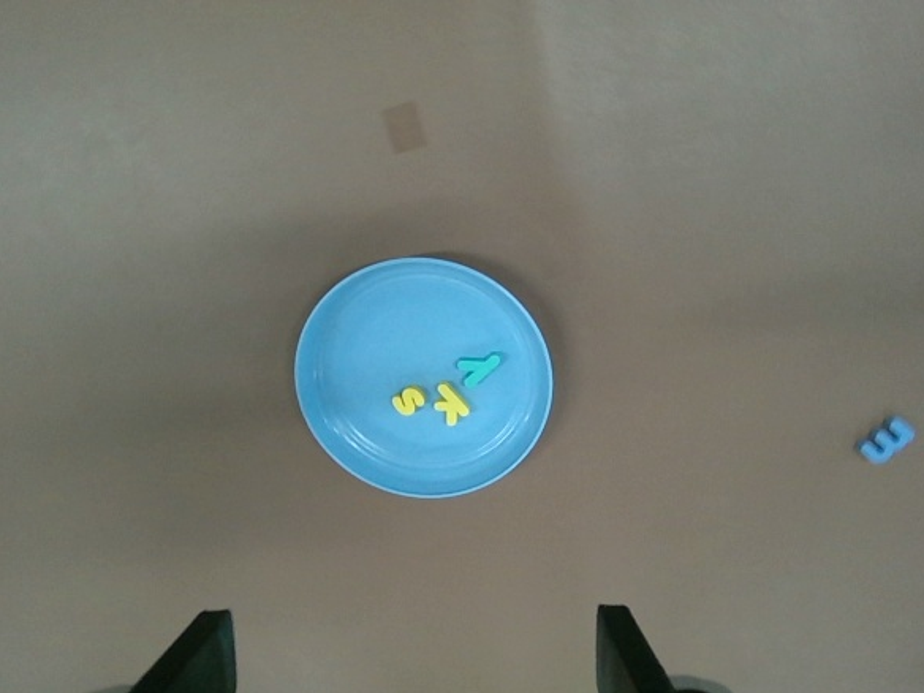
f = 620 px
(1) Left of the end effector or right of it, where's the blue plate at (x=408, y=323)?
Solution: left
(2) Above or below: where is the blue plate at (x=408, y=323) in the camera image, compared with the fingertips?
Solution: above
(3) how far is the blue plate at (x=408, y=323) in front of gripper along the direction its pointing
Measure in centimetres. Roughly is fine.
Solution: 31
